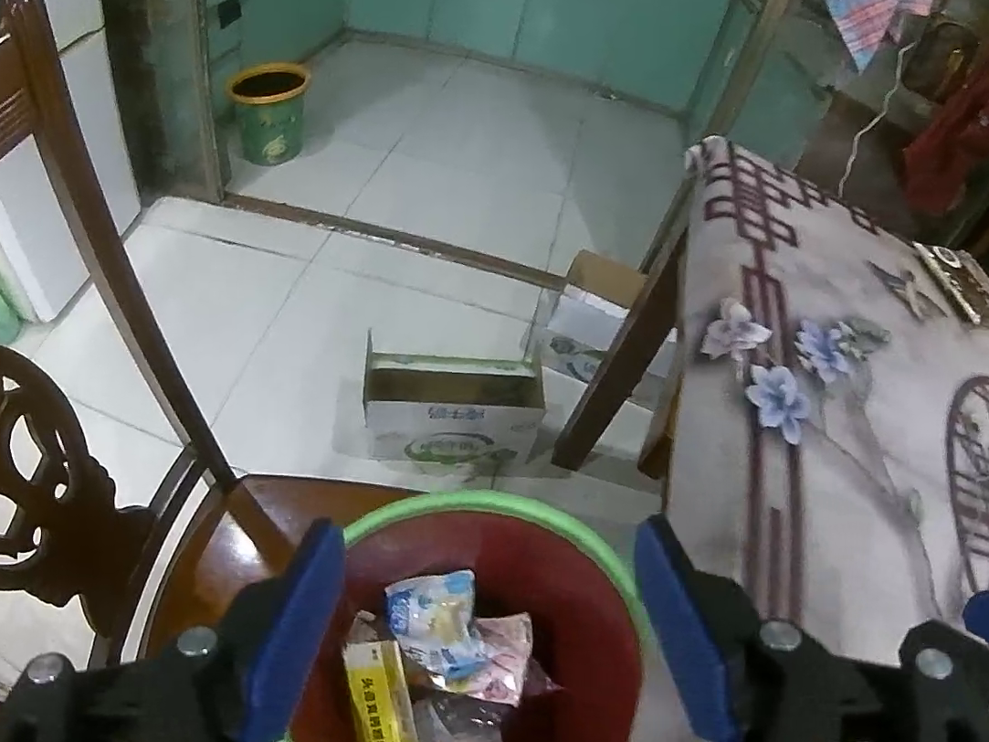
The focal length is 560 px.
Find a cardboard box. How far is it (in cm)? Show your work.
Location: (432, 409)
Endpoints: (363, 396), (540, 423)
Apparent span = √((540 − 363)² + (423 − 396)²) = 179 px
Physical span ≈ 32.3 cm
Depth = focal length × physical span ÷ apparent span = 560 × 32.3 ÷ 179 = 101.1 cm
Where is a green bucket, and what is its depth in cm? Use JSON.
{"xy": [269, 145], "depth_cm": 153.6}
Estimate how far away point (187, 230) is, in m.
1.373
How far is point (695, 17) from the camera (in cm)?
188.4
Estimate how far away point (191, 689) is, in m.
0.061
